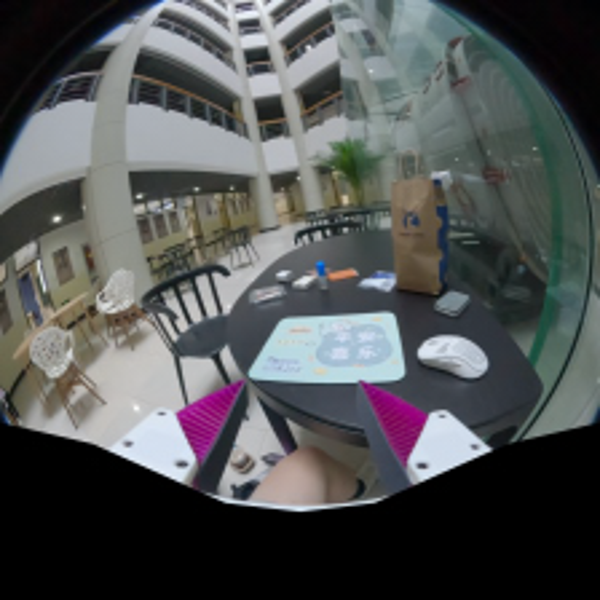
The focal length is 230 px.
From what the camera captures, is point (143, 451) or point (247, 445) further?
point (247, 445)

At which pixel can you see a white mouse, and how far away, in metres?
(454, 354), 0.280 metres

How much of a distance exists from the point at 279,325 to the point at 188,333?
99.4 cm

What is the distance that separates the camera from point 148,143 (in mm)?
2842

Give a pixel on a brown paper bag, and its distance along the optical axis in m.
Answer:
(419, 237), 0.487 m

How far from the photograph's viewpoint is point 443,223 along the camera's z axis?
0.450 m

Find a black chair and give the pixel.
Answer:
(188, 309)

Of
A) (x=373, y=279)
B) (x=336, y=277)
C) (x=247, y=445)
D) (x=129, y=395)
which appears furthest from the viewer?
(x=129, y=395)

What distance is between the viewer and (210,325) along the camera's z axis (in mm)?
1352

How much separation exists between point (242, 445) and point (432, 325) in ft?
3.890

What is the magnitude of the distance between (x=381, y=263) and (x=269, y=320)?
0.487 meters

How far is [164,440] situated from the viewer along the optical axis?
0.241ft

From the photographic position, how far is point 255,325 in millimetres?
570

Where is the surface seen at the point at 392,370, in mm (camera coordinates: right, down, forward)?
(142, 111, 332)

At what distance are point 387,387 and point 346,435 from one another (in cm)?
9.3

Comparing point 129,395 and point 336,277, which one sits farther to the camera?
point 129,395

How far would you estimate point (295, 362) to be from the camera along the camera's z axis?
1.317ft

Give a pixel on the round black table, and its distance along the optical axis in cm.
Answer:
(295, 301), 65.7 cm

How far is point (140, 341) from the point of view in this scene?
248.4cm

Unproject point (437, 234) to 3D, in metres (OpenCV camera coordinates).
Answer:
(0.319, -0.150, 0.462)

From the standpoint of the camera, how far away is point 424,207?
448 millimetres
